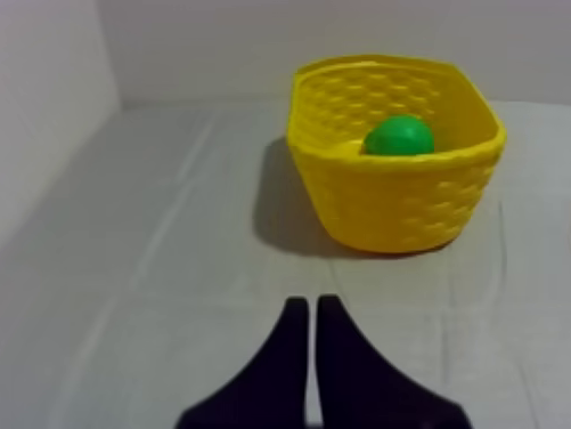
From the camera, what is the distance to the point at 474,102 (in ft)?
1.300

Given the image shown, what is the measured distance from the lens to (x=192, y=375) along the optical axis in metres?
0.315

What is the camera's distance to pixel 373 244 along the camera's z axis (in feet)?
1.248

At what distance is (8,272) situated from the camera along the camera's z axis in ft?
1.397

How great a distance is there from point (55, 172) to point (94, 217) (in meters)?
0.144

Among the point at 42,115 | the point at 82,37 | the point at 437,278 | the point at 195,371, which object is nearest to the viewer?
the point at 195,371

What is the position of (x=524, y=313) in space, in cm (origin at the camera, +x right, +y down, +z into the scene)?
(20.1, 8.3, 32.6)

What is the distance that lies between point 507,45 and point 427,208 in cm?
40.1

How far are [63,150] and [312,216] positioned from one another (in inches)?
15.30

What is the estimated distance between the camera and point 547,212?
0.422 metres

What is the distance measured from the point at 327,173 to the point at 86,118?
46.8cm

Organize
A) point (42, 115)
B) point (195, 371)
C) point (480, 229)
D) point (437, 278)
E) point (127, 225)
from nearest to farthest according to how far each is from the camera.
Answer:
point (195, 371) → point (437, 278) → point (480, 229) → point (127, 225) → point (42, 115)

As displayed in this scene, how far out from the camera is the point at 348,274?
38.5 cm

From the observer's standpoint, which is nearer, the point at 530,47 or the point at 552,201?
the point at 552,201

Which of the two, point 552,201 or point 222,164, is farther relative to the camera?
point 222,164

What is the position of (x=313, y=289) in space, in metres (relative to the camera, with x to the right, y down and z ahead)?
(0.024, 0.064, 0.375)

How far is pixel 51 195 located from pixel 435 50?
1.903 feet

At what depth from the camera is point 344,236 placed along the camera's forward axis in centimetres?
38.7

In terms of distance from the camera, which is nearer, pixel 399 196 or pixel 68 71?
pixel 399 196

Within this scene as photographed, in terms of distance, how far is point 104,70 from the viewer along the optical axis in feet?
2.148

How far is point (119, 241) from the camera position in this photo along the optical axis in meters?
0.449

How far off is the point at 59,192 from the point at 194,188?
7.84 inches

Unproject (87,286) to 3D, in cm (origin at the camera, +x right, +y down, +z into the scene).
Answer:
(-19.6, 7.1, 40.0)
